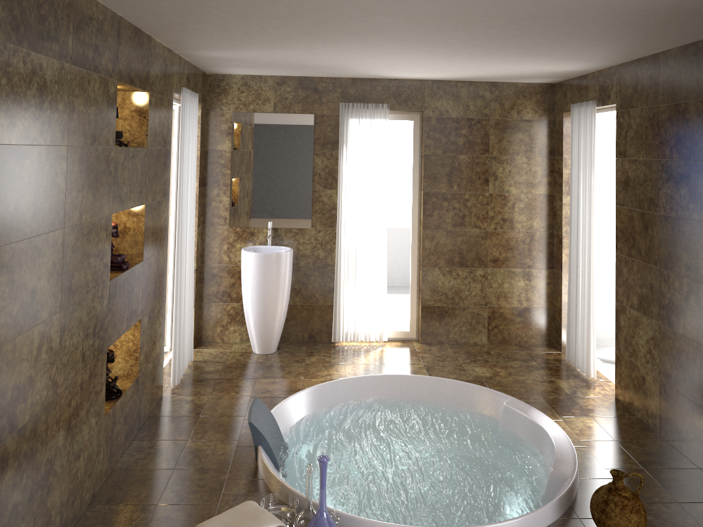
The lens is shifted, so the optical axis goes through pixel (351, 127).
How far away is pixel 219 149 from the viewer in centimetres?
557

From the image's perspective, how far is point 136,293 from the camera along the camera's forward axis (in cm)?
363

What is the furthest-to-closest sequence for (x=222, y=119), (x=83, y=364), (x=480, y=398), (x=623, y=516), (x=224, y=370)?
(x=222, y=119) > (x=224, y=370) > (x=480, y=398) > (x=83, y=364) > (x=623, y=516)

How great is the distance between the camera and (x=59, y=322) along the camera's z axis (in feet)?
8.41

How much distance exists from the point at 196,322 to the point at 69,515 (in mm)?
2684

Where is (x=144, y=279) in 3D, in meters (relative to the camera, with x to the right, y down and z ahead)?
(-1.32, 0.97, 3.78)

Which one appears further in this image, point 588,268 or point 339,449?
point 588,268

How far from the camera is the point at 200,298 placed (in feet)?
18.1

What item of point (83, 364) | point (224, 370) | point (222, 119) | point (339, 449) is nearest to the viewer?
point (83, 364)

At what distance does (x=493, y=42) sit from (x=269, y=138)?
8.44 feet

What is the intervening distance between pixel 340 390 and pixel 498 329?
2.14m

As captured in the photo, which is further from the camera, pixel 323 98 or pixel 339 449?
pixel 323 98

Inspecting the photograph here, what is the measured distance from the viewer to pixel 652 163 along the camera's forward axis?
4003mm

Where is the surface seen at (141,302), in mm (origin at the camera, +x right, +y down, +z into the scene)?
(-1320, 1099, 3721)

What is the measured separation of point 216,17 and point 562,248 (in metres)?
3.90

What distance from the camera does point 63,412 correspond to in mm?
2627

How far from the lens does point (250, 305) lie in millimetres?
5143

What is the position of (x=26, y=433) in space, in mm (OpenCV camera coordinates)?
(-1258, 1186, 2297)

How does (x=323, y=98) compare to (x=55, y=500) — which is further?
(x=323, y=98)

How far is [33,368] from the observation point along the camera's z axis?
7.70ft

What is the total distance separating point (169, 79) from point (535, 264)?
3754 mm

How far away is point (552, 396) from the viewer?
4.42m

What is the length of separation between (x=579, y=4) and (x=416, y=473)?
256 centimetres
